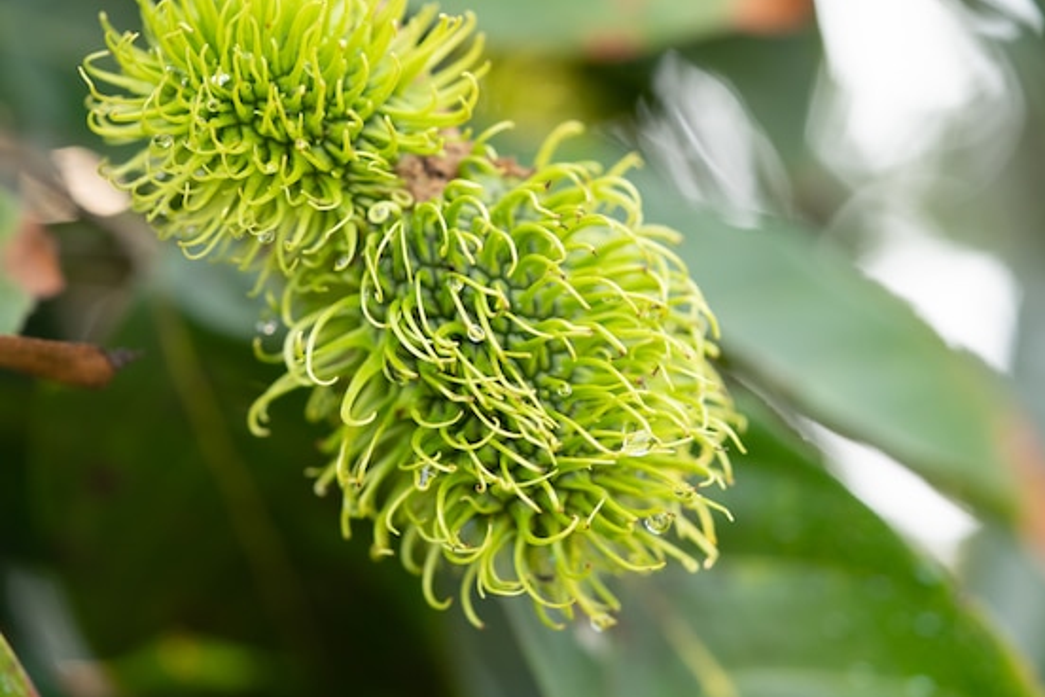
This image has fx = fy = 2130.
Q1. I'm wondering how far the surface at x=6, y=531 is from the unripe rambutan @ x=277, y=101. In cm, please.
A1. 13.1

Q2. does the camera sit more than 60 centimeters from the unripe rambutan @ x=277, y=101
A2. no

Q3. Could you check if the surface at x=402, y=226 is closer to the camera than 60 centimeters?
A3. yes

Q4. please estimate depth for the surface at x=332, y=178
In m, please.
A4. 0.254

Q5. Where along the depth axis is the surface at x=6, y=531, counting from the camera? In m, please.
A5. 0.347

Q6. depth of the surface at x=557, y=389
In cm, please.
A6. 25.4

